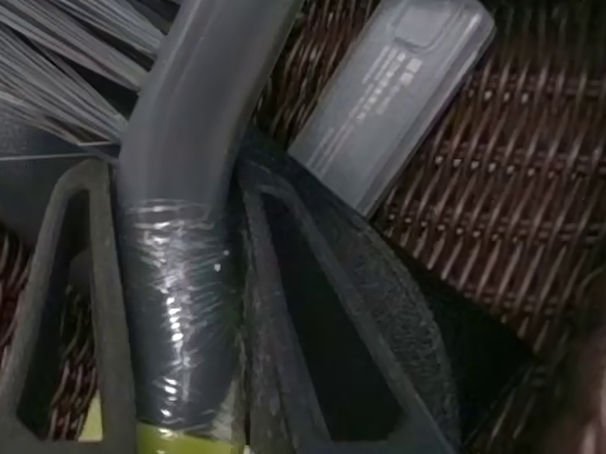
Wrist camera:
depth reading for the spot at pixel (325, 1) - 31.4 cm
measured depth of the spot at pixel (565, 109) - 26.6 cm
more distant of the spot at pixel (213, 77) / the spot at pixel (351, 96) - the spot at pixel (351, 96)
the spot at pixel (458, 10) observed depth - 27.3 cm
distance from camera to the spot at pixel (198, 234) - 11.1 cm
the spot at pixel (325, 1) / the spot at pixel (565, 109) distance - 9.6 cm
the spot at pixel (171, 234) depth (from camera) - 11.0 cm
